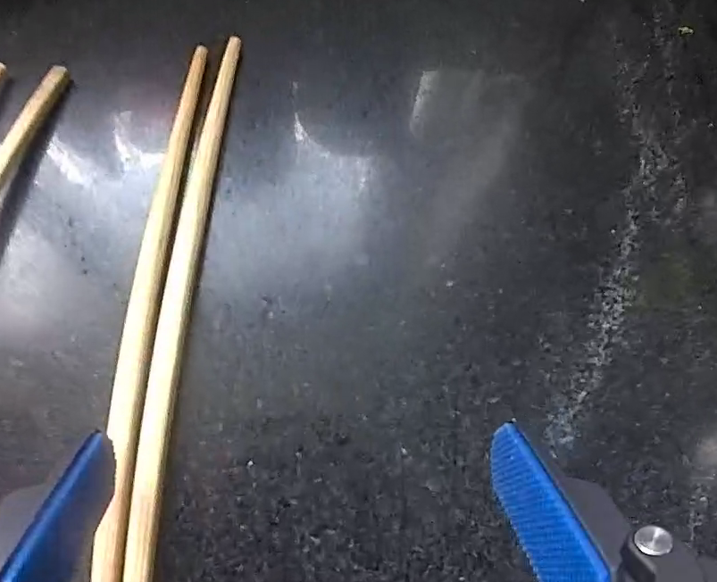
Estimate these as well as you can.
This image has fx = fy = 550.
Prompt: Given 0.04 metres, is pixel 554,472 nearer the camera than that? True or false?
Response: false

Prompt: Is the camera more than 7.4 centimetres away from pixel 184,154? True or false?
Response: true

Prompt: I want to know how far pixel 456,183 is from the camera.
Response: 0.16 metres

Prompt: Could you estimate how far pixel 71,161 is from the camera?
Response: 0.16 metres

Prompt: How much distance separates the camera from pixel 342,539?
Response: 0.13 metres

